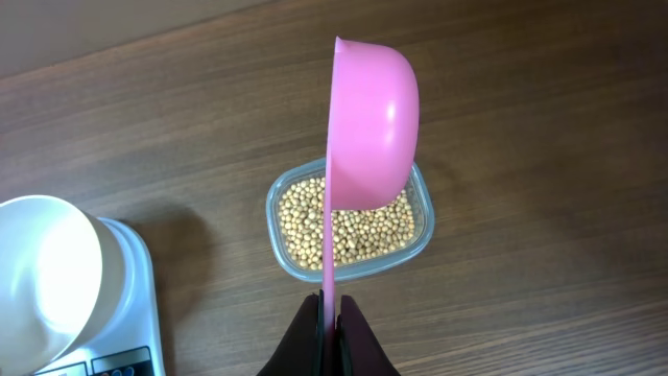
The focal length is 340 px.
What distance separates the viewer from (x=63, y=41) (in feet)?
1.544

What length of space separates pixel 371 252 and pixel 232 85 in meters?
0.297

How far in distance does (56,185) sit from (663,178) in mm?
749

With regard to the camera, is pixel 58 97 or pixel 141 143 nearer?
pixel 141 143

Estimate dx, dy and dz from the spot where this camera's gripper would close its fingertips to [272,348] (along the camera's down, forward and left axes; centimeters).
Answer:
(14.3, 27.8, 6.4)

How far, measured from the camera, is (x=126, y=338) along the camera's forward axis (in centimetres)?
36.8

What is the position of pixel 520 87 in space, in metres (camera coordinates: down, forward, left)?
(-0.127, 0.427, -0.241)

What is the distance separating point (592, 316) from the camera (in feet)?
1.155

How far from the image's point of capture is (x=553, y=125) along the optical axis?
0.410 m

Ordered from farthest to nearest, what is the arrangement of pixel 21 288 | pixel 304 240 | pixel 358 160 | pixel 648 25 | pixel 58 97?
pixel 58 97 > pixel 648 25 > pixel 21 288 > pixel 304 240 > pixel 358 160

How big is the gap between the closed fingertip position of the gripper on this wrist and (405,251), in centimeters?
23.6

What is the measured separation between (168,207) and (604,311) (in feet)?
1.674

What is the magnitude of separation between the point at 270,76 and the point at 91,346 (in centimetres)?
38.5

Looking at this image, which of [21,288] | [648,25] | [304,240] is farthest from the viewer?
[648,25]

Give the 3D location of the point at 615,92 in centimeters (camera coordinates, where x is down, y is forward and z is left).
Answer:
(-11.7, 41.4, -35.2)

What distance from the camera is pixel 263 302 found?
38.7 centimetres

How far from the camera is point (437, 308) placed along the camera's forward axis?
0.368m

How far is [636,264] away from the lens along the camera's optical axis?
14.22 inches

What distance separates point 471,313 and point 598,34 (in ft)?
1.296

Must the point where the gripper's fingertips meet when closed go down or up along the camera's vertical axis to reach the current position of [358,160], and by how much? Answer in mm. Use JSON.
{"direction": "up", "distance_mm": 43}

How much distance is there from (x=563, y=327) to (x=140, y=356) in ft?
1.484

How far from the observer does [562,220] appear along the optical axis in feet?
1.247

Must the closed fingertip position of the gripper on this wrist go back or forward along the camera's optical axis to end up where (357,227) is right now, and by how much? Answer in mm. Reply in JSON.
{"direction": "forward", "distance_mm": 257}

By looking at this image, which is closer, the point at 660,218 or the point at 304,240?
the point at 304,240

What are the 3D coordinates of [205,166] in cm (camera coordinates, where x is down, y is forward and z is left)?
(-2.7, 43.7, 16.2)

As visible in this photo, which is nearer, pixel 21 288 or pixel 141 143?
pixel 21 288

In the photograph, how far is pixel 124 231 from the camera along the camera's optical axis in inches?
15.65
